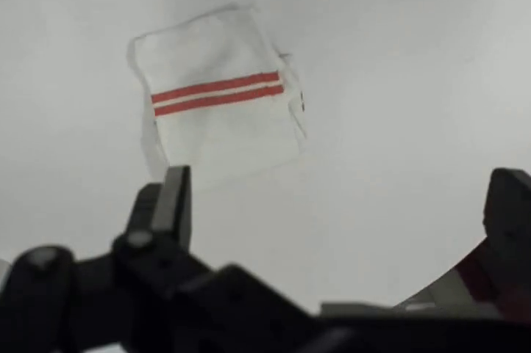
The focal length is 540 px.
Tell me how wide the towel is. In millimetres, please. Number only.
175
Camera-to-towel range in millimetres? Number only.
590
